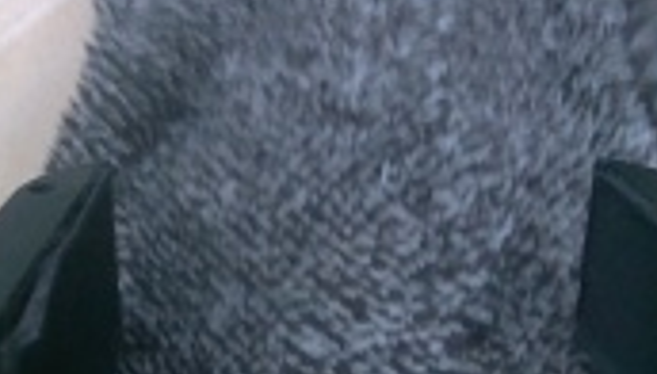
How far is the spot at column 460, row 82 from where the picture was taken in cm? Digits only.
11.3

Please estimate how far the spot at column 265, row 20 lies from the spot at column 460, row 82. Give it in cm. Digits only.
3.3

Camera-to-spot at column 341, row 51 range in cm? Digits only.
11.6

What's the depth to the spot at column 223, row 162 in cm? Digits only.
10.9

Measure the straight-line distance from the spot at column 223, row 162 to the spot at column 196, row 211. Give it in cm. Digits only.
0.8

